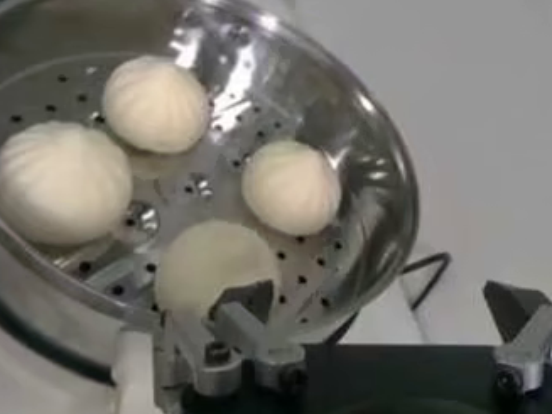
Ignore everything else; how wide is the baozi seen at (156, 103)?

Approximately 7.4 cm.

Tell me how far into the scene the baozi seen at (156, 103) sits, measured from the camera.

The depth is 38.5 cm.

